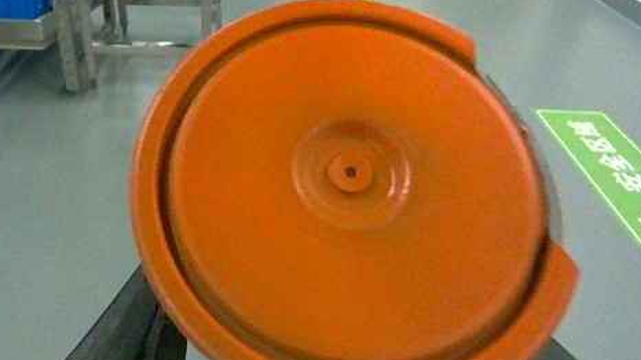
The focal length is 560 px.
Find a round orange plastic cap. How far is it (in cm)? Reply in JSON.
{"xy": [343, 205], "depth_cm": 6.7}
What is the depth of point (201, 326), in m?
0.064
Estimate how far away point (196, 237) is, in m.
0.066
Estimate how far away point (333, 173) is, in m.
0.067
